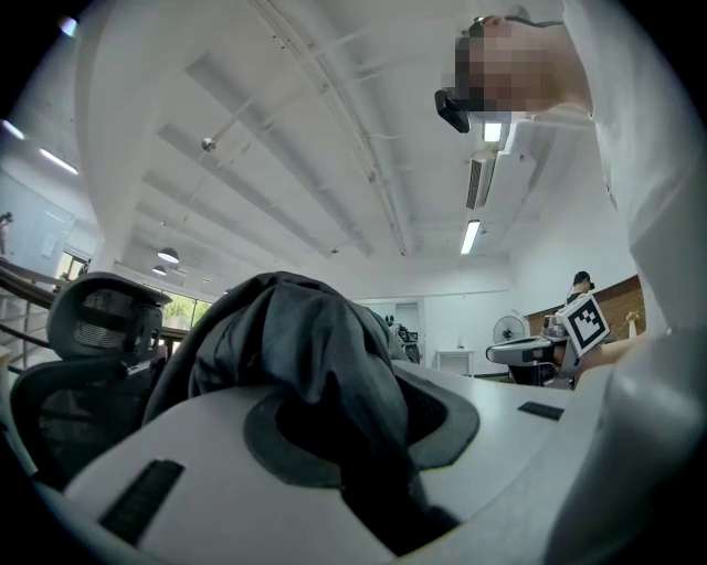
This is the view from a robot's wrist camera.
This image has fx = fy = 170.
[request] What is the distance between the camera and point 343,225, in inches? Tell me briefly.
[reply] Relative to the camera, point 343,225 sits at a depth of 152.5 inches.
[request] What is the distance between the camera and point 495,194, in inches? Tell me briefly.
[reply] Relative to the camera, point 495,194 sits at a depth of 88.4 inches.
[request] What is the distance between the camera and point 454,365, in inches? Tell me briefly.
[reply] Relative to the camera, point 454,365 sits at a depth of 139.6 inches.
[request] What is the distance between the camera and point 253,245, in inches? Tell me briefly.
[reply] Relative to the camera, point 253,245 sits at a depth of 185.3 inches.
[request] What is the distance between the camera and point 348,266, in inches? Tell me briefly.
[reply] Relative to the camera, point 348,266 sits at a depth of 218.8 inches.
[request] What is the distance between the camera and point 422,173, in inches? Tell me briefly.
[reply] Relative to the camera, point 422,173 sits at a depth of 91.3 inches.
